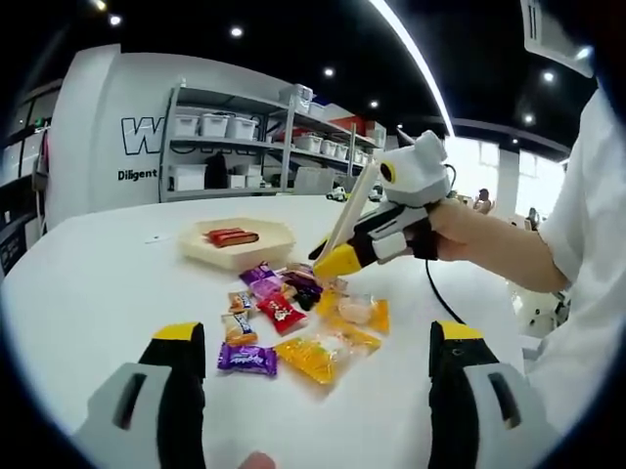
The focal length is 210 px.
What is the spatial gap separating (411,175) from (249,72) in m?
3.274

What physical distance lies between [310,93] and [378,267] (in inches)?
115.87

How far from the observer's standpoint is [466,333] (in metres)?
0.075

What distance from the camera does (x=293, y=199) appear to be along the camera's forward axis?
1.123m

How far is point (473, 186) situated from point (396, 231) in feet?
17.040

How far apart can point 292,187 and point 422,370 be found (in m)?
2.757

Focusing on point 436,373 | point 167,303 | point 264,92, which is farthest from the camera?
point 264,92

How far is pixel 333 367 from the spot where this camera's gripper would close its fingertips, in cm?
4.4

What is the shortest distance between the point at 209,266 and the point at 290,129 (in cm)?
247.0

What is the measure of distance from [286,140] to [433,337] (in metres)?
2.619

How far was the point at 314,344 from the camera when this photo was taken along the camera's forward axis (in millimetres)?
138

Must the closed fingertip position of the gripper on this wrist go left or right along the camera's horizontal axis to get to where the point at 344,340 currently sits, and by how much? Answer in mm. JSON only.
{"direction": "right", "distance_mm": 24}

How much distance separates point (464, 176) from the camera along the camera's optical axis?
12.731 feet

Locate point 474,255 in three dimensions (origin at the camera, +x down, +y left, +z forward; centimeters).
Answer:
(2.5, -18.7, 19.1)

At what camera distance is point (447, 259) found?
0.223 metres

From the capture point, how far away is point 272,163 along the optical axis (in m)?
2.881

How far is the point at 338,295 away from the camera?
0.214 metres

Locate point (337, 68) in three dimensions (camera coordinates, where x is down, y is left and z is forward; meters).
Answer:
(-2.854, -0.358, 2.687)

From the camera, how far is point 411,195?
0.647 feet

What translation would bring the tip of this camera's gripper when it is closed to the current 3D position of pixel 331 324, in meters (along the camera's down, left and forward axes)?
(0.031, -0.015, 0.050)

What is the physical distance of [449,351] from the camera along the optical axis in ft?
0.216

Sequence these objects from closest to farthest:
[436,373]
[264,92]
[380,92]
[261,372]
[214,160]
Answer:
1. [436,373]
2. [261,372]
3. [214,160]
4. [264,92]
5. [380,92]

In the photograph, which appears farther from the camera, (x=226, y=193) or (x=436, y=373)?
(x=226, y=193)

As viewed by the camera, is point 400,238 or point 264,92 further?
point 264,92

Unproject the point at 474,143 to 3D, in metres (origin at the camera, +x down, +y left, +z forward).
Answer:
(-2.240, -3.856, 3.562)

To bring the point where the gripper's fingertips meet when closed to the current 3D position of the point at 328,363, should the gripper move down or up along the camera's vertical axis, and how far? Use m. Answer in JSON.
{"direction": "down", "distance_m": 0.038}
